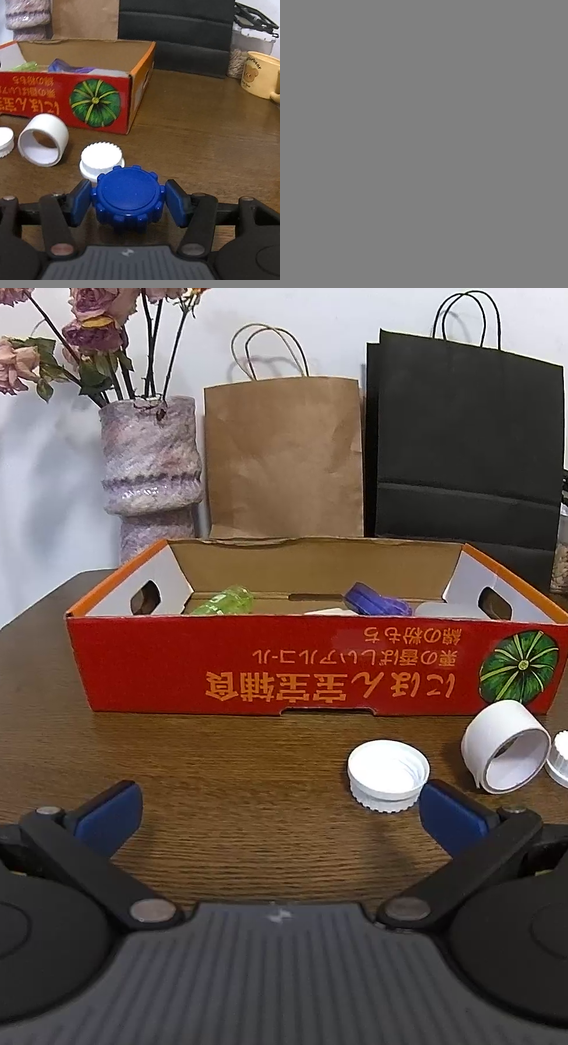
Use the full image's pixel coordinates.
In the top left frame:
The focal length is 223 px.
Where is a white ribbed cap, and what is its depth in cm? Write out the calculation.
Pixel: (101, 158)
Edge pixels: (80, 171), (119, 148)
Size in pixels = sqrt((119 - 80)^2 + (171 - 148)^2) = 45 px
Physical size: about 4.2 cm
Depth = focal length * physical size / size in pixels = 223 * 4.2 / 45 = 20.8 cm
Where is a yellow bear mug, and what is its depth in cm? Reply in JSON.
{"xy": [263, 78], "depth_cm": 36.8}
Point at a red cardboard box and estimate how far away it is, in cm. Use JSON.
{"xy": [23, 98], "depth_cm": 25.5}
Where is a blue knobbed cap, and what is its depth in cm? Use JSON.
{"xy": [128, 194], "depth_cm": 13.3}
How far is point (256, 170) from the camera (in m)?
0.21
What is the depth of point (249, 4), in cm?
45.3
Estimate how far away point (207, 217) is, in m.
0.08
